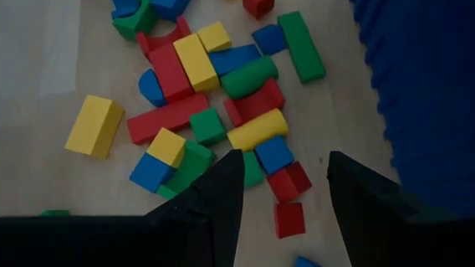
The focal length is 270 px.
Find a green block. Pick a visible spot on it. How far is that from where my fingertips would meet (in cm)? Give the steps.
Where the fingertips would meet: at (284, 163), depth ≈ 10.9 cm
Green block: at (310, 70), depth ≈ 31.1 cm
Forward = object depth − fingertip depth = 31.1 − 10.9 = 20.2 cm
Right of the fingertips ≈ 4.9 cm
Down from the fingertips ≈ -7.1 cm
Straight-line distance = √(forward² + right² + down²) = √(20.2² + 4.9² + (-7.1)²) = 22.0 cm
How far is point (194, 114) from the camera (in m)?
0.276
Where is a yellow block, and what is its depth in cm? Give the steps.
Pixel: (100, 115)
Opposite edges: (85, 153), (105, 99)
Size in the image = √((105 − 85)² + (153 − 99)²) = 58 px
Real size ≈ 5.9 cm
Distance = focal length × real size / size in the image = 270 × 5.9 / 58 = 27.5 cm
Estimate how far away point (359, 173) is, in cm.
8.2
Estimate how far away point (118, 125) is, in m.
0.304
